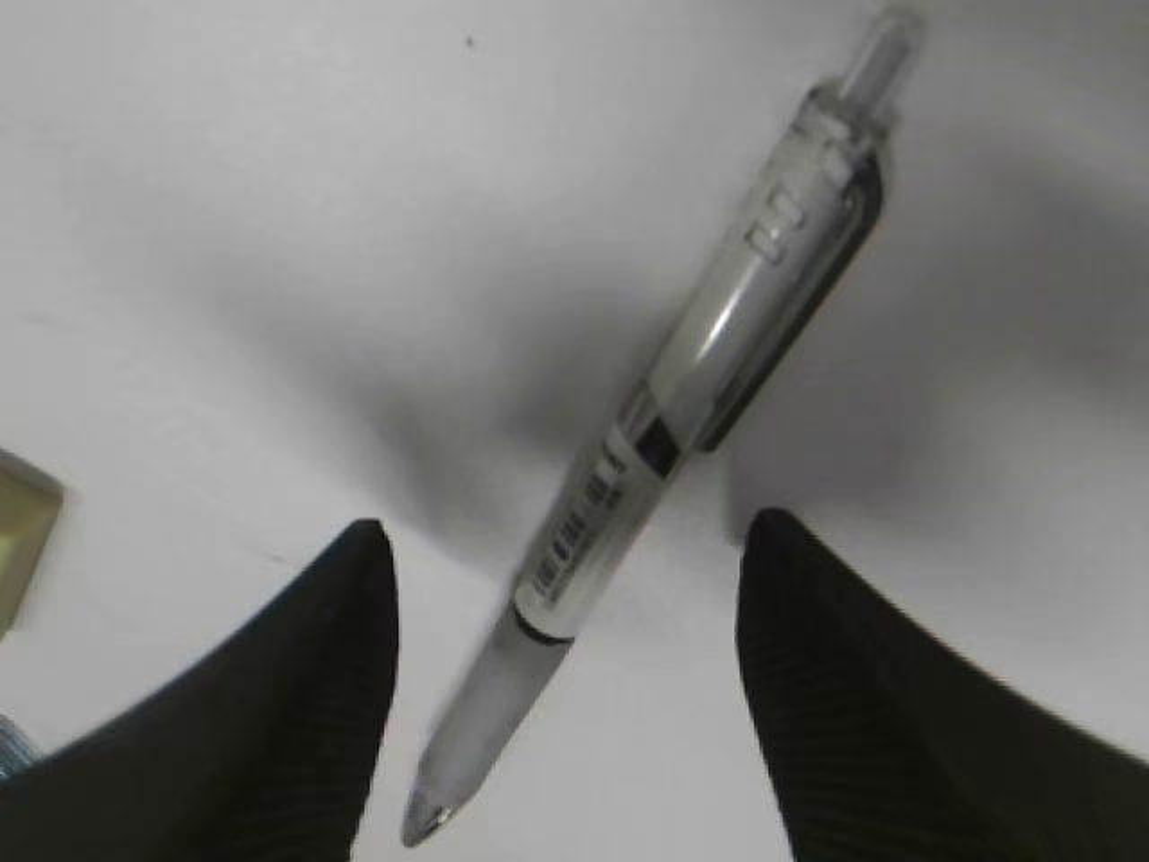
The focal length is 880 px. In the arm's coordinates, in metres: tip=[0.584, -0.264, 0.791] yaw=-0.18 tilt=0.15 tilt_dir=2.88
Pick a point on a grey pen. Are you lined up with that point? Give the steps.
Grey pen: at (665, 433)
Spot straight below the gripper: (575, 556)
Offset right in the picture ≈ 0.012 m
Offset up in the picture ≈ 0.020 m
Picture right, in the arm's axes = (cos(yaw), sin(yaw)) = (cos(-0.18), sin(-0.18)) = (0.984, -0.179)
Picture up, in the arm's axes = (-sin(yaw), cos(yaw)) = (0.179, 0.984)
Move = offset right × picture right + offset up × picture up = 0.012 × (0.984, -0.179) + 0.020 × (0.179, 0.984) = (0.015, 0.018) m
Goal = tip + move = (0.584, -0.264) + (0.015, 0.018) = (0.599, -0.246) m
Length of the move = √(0.015² + 0.018²) = 0.023 m
Lined up (within 0.02 m)? 0.023 ≥ 0.02, so no
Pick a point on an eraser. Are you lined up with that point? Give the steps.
Eraser: at (22, 521)
Spot straight below the gripper: (575, 556)
Offset right in the picture ≈ -0.084 m
Offset up in the picture ≈ 0.001 m
Picture right, in the arm's axes = (cos(yaw), sin(yaw)) = (cos(-0.18), sin(-0.18)) = (0.984, -0.179)
Picture up, in the arm's axes = (-sin(yaw), cos(yaw)) = (0.179, 0.984)
Move = offset right × picture right + offset up × picture up = -0.084 × (0.984, -0.179) + 0.001 × (0.179, 0.984) = (-0.082, 0.016) m
Goal = tip + move = (0.584, -0.264) + (-0.082, 0.016) = (0.502, -0.248) m
Length of the move = √((-0.082)² + 0.016²) = 0.084 m
Lined up (within 0.02 m)? 0.084 ≥ 0.02, so no
